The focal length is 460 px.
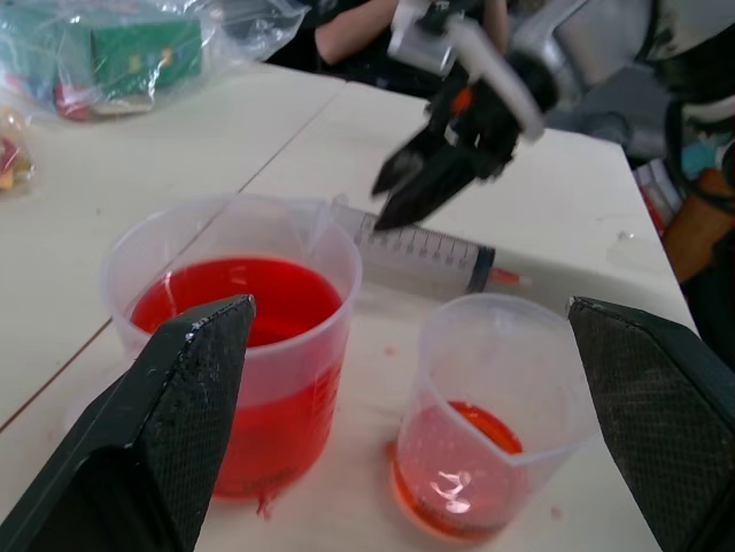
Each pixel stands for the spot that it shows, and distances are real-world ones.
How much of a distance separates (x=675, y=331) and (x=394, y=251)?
0.246 metres

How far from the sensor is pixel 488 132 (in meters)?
0.244

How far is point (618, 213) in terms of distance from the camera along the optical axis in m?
0.460

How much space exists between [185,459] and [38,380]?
22.0 cm

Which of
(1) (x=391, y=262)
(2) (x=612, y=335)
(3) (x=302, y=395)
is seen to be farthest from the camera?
(1) (x=391, y=262)

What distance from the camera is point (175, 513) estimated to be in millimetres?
63

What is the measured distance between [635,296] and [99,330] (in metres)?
0.382

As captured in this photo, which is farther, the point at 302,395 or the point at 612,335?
the point at 302,395

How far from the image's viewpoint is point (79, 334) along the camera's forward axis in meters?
0.255

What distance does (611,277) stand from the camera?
37.4 cm

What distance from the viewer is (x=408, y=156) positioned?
0.290 metres

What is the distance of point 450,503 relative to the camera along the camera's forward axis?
7.39 inches

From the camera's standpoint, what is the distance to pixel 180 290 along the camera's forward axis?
0.189m

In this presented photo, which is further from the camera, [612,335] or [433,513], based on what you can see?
[433,513]

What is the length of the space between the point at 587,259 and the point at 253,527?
33.3cm

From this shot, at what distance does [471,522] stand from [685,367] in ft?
0.509

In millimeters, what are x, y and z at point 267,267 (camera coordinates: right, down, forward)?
(-44, -5, 200)

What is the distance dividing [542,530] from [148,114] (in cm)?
51.1

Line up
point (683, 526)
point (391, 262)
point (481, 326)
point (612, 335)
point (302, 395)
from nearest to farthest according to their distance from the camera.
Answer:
point (683, 526) < point (612, 335) < point (302, 395) < point (481, 326) < point (391, 262)

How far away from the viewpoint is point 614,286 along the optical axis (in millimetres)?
364

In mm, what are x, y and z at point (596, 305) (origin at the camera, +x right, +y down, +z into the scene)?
(46, 6, 92)

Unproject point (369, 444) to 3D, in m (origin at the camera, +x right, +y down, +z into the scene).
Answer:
(0.001, 0.085, 0.231)
